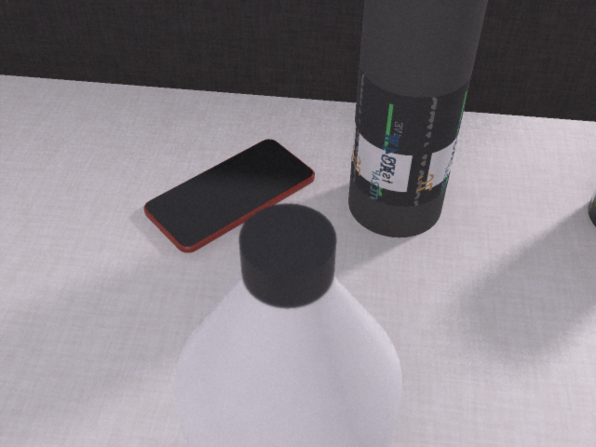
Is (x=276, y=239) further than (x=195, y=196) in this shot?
No

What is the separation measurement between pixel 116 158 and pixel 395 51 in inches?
12.96

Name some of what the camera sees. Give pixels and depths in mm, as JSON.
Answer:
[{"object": "phone", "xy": [227, 195], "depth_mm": 662}]

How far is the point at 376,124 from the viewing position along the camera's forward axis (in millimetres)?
558

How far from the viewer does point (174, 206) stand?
2.136 ft

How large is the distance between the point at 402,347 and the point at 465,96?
0.203 metres

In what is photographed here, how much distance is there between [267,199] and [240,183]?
34 millimetres

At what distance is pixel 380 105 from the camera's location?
54.3cm

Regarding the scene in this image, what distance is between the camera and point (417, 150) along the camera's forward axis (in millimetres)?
562

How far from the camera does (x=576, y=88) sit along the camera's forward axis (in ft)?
3.362

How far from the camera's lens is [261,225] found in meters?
0.220

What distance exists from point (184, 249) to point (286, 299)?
41.4 cm

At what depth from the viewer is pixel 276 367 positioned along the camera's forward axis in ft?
0.751

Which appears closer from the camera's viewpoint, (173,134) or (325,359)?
(325,359)

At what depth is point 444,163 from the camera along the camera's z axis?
0.588 meters

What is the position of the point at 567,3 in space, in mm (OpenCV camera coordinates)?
(356, -291, 932)

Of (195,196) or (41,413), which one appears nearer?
(41,413)

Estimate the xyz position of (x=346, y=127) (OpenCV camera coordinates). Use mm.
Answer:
(52, -102, 745)
